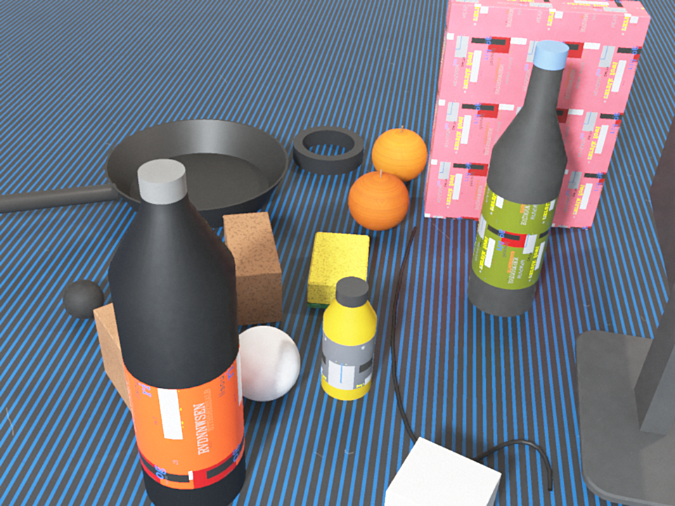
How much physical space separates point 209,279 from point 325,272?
35.1 cm

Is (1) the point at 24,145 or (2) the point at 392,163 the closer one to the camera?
(2) the point at 392,163

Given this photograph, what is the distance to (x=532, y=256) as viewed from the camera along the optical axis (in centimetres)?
82.6

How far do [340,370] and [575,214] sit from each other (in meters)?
0.43

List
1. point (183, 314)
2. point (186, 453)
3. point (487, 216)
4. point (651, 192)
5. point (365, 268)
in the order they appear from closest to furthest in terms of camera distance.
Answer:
point (183, 314) < point (186, 453) < point (487, 216) < point (365, 268) < point (651, 192)

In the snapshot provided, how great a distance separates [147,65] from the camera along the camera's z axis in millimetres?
1377

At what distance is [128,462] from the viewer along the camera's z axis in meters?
0.69

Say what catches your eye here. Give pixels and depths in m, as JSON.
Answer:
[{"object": "bottle", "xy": [180, 345], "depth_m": 0.534}, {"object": "box", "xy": [254, 268], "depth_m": 0.814}]

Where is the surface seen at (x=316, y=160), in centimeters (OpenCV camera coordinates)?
(-3.0, -13.0, 109.1)

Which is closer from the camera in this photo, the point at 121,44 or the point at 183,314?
the point at 183,314

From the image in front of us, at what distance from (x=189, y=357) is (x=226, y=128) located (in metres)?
0.64

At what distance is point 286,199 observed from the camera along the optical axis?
1047mm

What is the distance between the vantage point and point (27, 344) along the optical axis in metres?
0.81

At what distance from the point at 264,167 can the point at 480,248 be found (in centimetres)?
37.6

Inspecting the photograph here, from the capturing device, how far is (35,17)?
1.54 meters

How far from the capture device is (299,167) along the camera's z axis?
1116 millimetres

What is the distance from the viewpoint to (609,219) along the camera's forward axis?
1.04 metres

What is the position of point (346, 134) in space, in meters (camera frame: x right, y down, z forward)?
(0.014, -0.175, 1.151)
